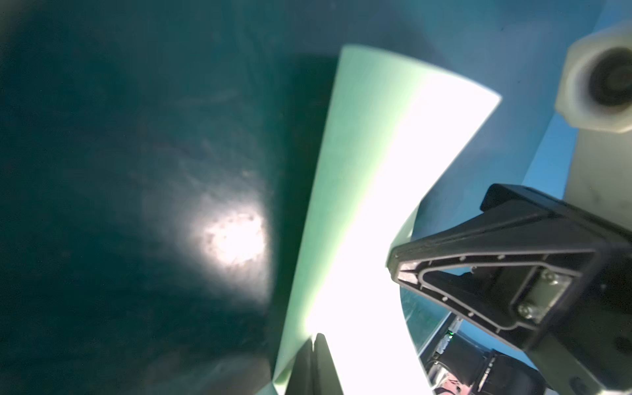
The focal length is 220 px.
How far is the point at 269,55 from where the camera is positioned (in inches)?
1.75

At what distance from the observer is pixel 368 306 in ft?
0.386

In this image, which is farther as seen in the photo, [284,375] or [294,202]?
[284,375]

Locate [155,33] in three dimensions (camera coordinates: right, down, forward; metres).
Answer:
(-0.023, -0.025, 0.033)

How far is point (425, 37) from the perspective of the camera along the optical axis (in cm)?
7.3

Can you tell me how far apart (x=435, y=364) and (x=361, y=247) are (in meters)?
0.424

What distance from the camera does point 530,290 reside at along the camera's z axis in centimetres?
10.4

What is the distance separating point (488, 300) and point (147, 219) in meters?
0.155

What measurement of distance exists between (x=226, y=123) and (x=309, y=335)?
81 millimetres

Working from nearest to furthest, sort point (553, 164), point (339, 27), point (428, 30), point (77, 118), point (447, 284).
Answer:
point (77, 118), point (339, 27), point (428, 30), point (447, 284), point (553, 164)

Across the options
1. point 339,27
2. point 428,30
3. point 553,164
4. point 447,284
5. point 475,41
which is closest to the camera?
point 339,27

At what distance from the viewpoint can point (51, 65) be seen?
1.10 inches

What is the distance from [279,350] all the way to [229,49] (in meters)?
0.090

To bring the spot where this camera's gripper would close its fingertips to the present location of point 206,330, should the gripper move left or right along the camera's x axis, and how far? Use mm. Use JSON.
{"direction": "left", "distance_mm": 28}

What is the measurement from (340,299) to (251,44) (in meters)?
0.091

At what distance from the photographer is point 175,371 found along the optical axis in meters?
0.057

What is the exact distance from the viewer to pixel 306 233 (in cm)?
7.0

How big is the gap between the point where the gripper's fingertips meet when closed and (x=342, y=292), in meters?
0.022

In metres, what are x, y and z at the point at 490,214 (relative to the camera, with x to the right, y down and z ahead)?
(0.097, 0.002, 0.120)

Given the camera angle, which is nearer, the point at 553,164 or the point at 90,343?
the point at 90,343

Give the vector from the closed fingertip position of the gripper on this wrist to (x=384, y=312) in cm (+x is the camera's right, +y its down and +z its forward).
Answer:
(4.4, 0.6, 3.6)

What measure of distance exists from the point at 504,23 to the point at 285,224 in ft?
0.484

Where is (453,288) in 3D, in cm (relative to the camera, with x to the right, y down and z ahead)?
(7.7, 4.0, 11.9)

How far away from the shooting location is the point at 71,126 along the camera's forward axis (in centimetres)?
3.1

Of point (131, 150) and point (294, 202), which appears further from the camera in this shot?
point (294, 202)

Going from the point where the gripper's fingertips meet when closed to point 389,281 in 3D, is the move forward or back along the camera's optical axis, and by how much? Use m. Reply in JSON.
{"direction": "forward", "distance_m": 0.035}

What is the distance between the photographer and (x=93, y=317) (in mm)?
41
